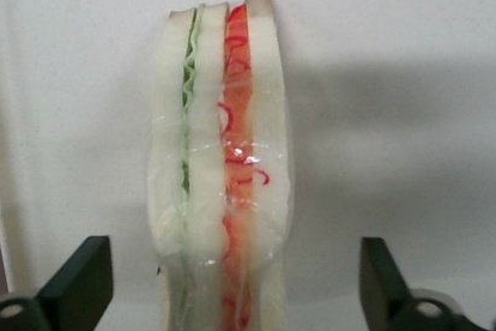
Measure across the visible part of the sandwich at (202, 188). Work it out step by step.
Physical size ≈ 4.9 cm
Edges: (146, 188), (292, 188)
Size in pixels = 292 − 146 = 146 px
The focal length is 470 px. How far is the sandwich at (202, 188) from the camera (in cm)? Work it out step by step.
Depth = focal length × physical size / size in pixels = 470 × 4.9 / 146 = 15.8 cm
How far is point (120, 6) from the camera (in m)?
0.209
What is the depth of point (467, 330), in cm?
10.6
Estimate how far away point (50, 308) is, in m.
0.114
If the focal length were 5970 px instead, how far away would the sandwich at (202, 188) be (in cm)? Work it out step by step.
Depth = focal length × physical size / size in pixels = 5970 × 4.9 / 146 = 200.4 cm
